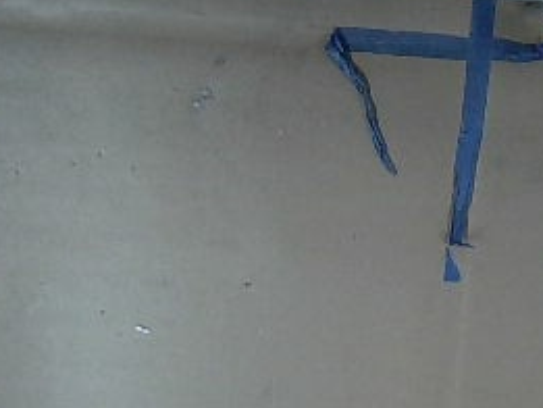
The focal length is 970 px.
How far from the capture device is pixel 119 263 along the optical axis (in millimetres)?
446

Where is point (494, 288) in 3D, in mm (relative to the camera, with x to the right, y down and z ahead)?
(101, 38, 433)

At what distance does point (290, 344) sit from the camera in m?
0.444

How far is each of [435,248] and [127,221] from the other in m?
0.139

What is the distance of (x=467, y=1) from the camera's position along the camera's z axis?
0.419 meters

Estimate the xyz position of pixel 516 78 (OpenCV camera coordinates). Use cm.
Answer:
(10.6, -5.5, 42.1)

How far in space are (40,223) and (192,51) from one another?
103 mm

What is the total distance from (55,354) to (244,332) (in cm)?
8.9

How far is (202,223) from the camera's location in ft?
1.445

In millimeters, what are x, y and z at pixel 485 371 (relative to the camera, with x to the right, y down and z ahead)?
(99, 77, 438)

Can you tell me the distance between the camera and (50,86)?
1.438 feet

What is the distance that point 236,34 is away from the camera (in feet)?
1.408

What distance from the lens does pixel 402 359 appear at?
1.446ft

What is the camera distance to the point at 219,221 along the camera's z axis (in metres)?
0.440

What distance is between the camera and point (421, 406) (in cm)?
44.3

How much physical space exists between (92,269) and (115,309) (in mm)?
21

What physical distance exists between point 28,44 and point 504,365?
25.5 centimetres

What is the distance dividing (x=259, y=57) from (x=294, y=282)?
0.100 meters
